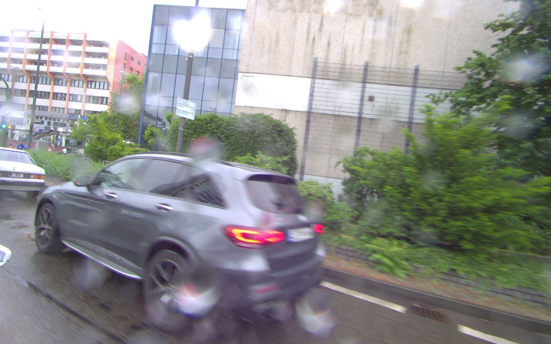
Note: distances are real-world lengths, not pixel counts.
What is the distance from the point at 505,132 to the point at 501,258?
676 centimetres

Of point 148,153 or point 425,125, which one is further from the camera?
point 148,153

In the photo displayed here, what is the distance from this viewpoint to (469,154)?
5.10m

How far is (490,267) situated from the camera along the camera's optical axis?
498cm

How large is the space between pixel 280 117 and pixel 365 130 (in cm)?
421

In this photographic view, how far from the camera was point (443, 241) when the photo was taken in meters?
5.53

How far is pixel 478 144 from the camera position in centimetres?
538

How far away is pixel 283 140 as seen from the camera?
39.0ft

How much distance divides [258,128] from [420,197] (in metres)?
7.70

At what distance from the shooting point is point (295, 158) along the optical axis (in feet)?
40.5

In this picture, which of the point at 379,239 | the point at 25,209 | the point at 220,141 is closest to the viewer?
the point at 379,239

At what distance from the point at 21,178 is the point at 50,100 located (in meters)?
87.4

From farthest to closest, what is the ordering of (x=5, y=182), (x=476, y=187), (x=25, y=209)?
1. (x=5, y=182)
2. (x=25, y=209)
3. (x=476, y=187)

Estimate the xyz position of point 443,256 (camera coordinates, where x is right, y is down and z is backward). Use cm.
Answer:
(312, 139, -529)

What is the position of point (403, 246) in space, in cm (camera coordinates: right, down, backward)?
(254, 128, -568)

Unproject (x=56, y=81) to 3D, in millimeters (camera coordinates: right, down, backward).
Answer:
(-58673, -25182, -75620)

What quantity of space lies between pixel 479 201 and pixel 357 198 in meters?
6.00

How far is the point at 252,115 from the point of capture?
41.1ft

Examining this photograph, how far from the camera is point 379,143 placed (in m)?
13.7

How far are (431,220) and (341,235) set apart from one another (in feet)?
6.14

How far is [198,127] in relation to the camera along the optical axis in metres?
13.9

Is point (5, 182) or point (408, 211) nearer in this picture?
point (408, 211)

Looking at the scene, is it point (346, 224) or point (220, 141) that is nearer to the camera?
point (346, 224)
